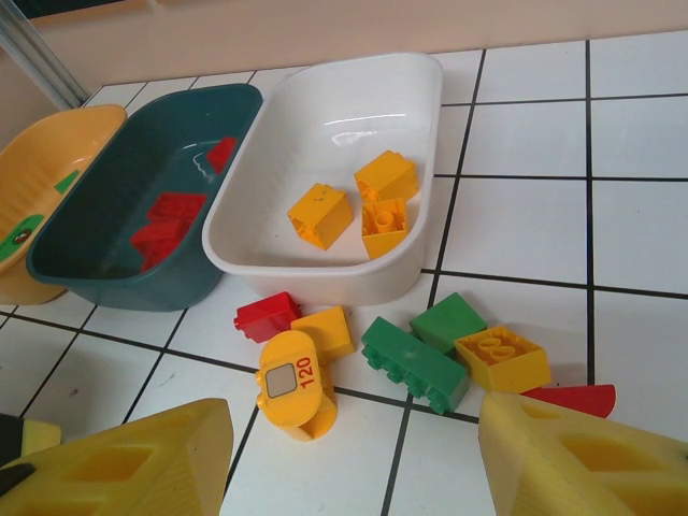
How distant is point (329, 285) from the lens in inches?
10.82

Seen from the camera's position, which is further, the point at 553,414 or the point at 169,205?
the point at 169,205

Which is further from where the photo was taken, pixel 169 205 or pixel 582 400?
pixel 169 205

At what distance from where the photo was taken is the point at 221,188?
330mm

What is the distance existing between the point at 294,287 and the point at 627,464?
9.24 inches

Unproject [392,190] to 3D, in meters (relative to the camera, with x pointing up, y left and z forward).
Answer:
(0.057, -0.039, 0.339)

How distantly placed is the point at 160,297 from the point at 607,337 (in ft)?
1.01

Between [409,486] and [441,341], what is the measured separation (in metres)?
0.09

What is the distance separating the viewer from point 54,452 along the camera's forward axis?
0.222 ft

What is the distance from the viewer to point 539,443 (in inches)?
2.65

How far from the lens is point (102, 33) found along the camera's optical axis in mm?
606

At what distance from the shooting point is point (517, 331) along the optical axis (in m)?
0.27

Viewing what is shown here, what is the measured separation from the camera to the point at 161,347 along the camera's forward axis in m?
0.34

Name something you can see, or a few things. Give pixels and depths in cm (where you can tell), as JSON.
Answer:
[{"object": "loose bricks", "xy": [413, 363], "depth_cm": 24.4}, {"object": "white tray", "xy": [425, 108]}]

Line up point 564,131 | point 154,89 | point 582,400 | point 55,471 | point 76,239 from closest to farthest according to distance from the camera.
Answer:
point 55,471 < point 582,400 < point 564,131 < point 76,239 < point 154,89

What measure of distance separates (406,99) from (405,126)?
0.03m

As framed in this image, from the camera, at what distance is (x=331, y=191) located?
1.124 ft

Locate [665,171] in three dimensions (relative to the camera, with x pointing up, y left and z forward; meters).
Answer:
(0.067, -0.239, 0.311)
